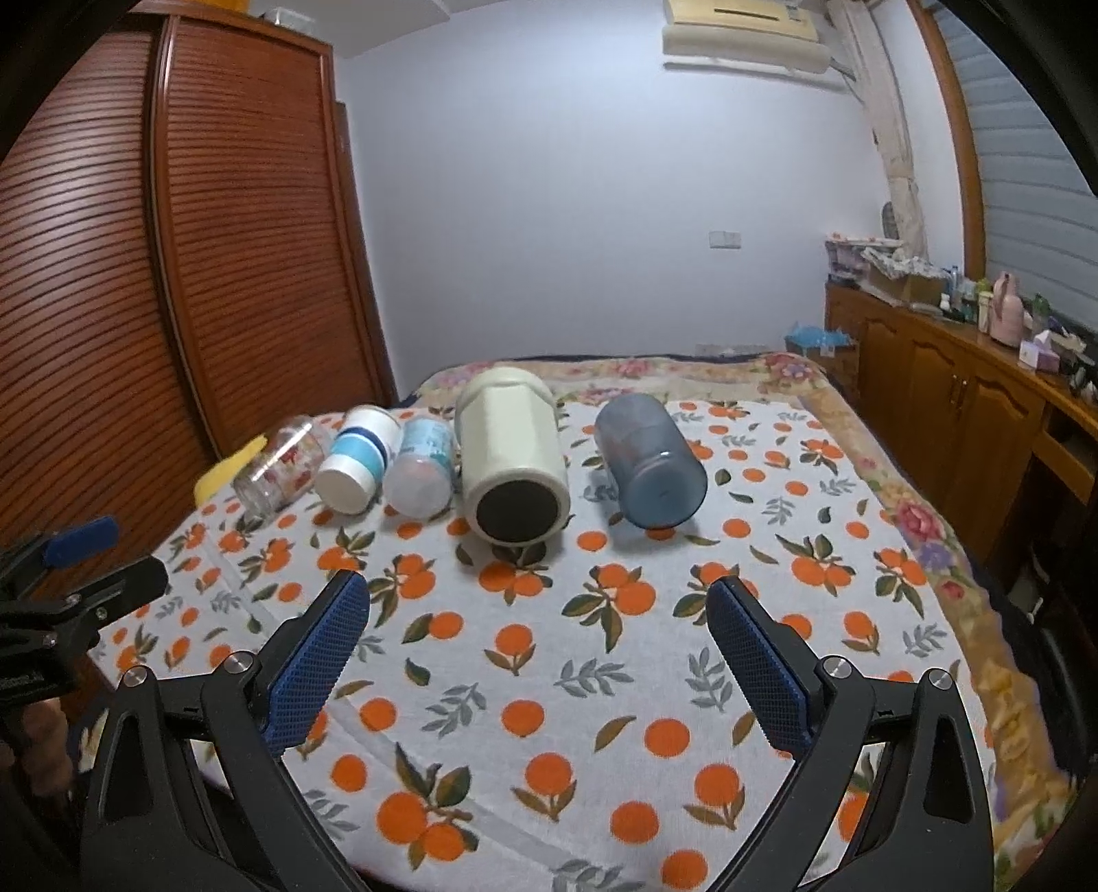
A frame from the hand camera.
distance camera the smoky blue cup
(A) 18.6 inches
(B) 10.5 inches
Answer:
(B)
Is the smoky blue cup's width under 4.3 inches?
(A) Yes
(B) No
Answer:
(A)
